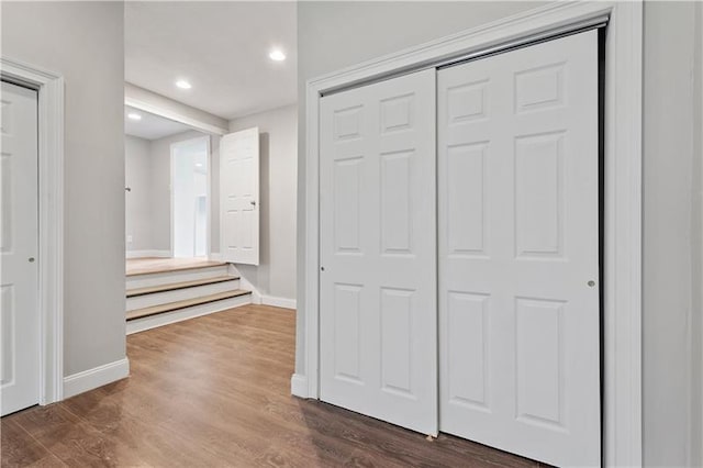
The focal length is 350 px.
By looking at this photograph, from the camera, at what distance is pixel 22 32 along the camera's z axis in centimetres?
201

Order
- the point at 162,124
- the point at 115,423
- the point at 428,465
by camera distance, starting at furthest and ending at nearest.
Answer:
the point at 162,124
the point at 115,423
the point at 428,465

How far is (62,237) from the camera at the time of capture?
214 cm

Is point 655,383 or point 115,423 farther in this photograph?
point 115,423

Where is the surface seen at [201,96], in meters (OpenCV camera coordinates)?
(-1.89, -1.74, 4.35)

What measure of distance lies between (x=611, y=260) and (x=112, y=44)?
327 cm

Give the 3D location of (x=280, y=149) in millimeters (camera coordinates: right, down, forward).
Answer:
(-974, -1155, 4742)

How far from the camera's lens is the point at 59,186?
213cm

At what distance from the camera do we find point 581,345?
4.86ft

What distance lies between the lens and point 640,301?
136 centimetres

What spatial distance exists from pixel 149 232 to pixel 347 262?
238 inches

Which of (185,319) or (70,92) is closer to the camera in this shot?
(70,92)

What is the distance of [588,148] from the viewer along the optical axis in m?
1.46

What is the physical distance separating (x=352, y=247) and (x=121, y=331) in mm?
1854

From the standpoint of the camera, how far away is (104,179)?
2.41 metres

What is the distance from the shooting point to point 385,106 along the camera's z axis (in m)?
1.92

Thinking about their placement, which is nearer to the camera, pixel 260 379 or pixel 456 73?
pixel 456 73

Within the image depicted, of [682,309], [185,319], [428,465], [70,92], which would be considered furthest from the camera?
[185,319]

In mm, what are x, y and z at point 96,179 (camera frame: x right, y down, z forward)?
(-1748, -372, 2361)

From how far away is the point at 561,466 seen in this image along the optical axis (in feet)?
5.01

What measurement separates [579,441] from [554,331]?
1.55 feet

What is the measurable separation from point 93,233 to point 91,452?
1.37 m

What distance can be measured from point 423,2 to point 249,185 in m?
3.53
